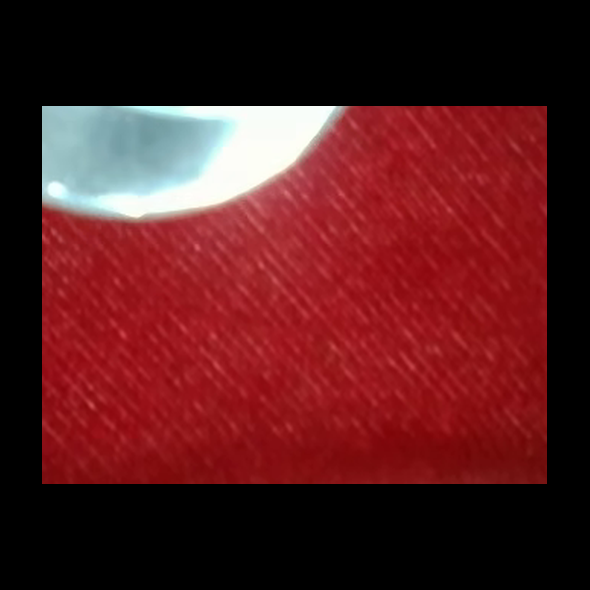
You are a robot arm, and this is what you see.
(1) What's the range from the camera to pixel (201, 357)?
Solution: About 13.7 cm.
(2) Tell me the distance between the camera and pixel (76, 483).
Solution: About 13.7 cm.
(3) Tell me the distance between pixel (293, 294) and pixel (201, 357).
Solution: About 1.7 cm.
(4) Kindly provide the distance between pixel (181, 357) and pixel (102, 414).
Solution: About 1.5 cm.
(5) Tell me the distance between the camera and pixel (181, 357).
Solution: About 13.7 cm.
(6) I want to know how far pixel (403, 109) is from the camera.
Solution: About 13.6 cm.
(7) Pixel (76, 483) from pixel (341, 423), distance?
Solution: About 4.1 cm.
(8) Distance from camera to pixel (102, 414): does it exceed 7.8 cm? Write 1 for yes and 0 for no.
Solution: 1
